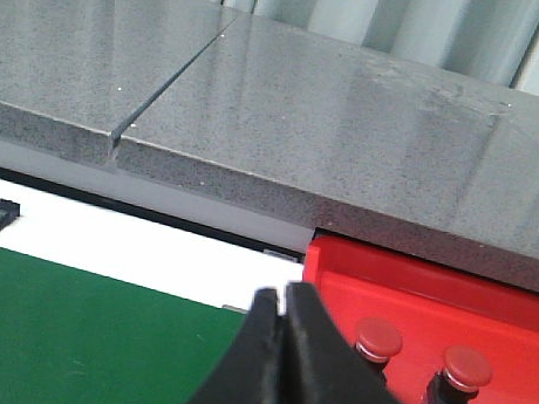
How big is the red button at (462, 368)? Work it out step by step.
Actual size ~ 3.5 cm
Edges: (445, 368), (491, 368)
Size in pixels = 491 - 445 = 46 px
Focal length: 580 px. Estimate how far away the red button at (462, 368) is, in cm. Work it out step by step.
Depth = focal length * actual size / size in pixels = 580 * 3.5 / 46 = 44.1 cm
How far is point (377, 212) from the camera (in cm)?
56.7
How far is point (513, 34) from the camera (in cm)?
110.4
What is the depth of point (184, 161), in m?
0.578
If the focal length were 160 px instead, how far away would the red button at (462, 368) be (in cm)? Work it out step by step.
Depth = focal length * actual size / size in pixels = 160 * 3.5 / 46 = 12.2 cm
